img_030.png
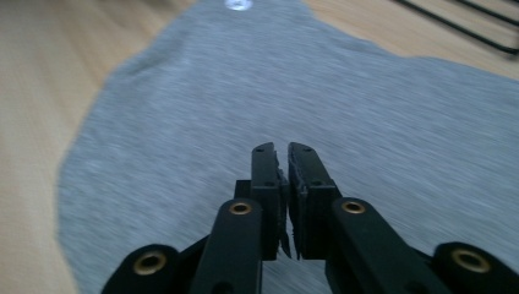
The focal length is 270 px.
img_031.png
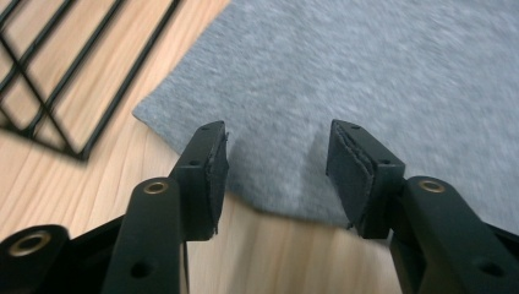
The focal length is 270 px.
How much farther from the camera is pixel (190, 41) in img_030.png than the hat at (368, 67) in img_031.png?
0.078 metres
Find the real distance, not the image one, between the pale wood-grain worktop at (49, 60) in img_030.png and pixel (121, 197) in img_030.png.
0.141 metres
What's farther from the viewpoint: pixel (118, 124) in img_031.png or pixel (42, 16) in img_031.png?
pixel (42, 16) in img_031.png
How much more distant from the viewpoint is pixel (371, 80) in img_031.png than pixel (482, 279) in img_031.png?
0.078 metres
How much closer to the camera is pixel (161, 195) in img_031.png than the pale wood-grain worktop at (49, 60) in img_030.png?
0.132 metres
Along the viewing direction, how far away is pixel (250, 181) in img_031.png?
0.113 metres
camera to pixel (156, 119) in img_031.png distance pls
0.125 metres
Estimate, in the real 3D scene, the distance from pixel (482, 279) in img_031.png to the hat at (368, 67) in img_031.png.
0.101 metres
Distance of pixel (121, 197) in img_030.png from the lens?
0.136 metres
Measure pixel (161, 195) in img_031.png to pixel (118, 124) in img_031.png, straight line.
0.077 metres
